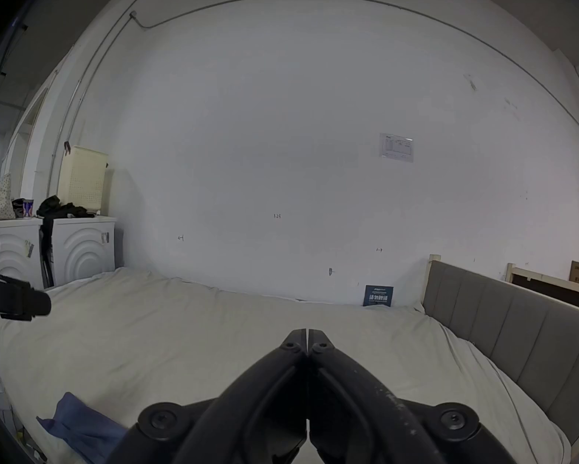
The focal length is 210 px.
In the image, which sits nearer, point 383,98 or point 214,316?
point 214,316

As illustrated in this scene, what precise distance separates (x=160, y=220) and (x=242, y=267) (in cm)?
70.1

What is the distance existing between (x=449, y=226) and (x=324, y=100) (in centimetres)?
113.6

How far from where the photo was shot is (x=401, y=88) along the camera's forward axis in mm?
1083

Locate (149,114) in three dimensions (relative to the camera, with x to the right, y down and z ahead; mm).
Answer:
(-1193, -972, 1336)

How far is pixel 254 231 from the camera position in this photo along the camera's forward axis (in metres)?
1.227

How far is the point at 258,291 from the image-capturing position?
1226 mm

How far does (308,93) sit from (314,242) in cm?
95.3

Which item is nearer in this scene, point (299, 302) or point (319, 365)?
point (319, 365)

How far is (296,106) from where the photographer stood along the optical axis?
3.861 ft

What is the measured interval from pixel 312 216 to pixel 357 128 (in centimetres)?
61.5

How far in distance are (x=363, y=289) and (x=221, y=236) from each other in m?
0.909

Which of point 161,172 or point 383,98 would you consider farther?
point 161,172

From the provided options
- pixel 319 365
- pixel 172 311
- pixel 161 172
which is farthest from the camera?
pixel 161 172

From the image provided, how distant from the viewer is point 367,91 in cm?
111.6

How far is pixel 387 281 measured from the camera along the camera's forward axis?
113.6cm

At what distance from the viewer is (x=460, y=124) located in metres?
1.038

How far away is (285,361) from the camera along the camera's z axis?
0.076 m

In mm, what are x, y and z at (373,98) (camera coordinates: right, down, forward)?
(517, -875, 1115)

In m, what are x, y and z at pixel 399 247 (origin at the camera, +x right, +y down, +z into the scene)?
(0.647, 0.090, 1.125)

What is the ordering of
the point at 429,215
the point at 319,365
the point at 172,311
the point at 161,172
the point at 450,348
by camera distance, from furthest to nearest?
the point at 161,172
the point at 429,215
the point at 172,311
the point at 450,348
the point at 319,365

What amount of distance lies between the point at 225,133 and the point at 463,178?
1619 millimetres

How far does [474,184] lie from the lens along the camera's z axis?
3.429 feet
